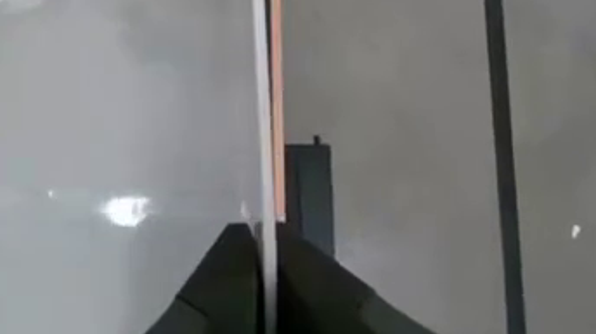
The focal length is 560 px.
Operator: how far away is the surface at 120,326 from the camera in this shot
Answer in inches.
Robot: Roughly 7.4 inches.
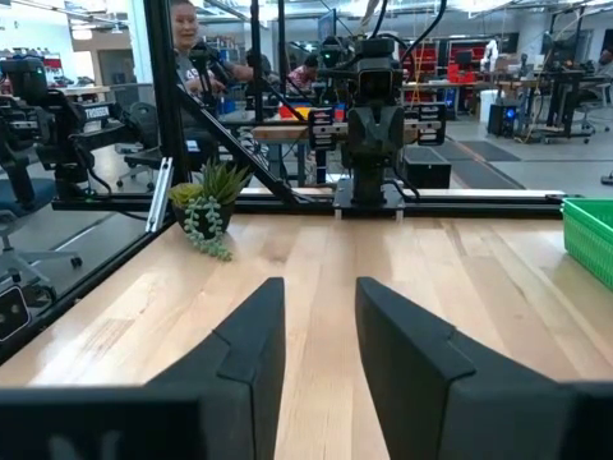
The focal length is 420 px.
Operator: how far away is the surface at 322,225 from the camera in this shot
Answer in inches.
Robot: Roughly 29.8 inches.
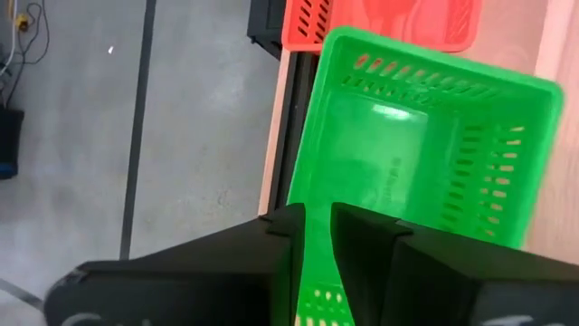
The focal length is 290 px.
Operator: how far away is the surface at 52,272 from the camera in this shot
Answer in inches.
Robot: Roughly 69.1 inches.
